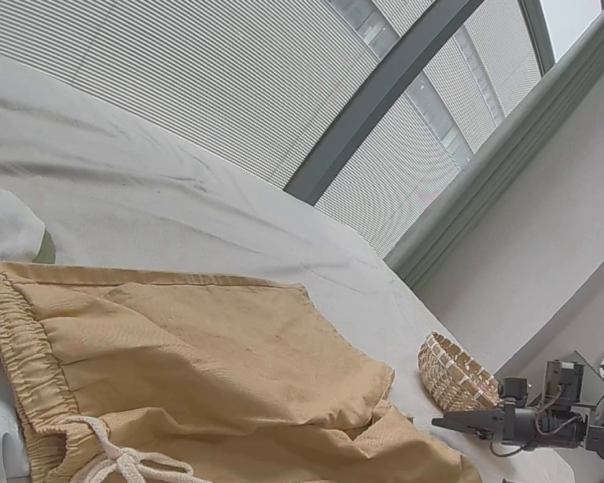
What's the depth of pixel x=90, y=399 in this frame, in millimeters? 166 mm
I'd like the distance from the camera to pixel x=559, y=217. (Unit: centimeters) 168.2 cm
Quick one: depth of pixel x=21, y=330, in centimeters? 16.6 cm
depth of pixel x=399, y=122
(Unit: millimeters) 1528 mm
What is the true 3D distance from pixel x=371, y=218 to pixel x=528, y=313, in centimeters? 107.7 cm
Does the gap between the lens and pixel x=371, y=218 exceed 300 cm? no
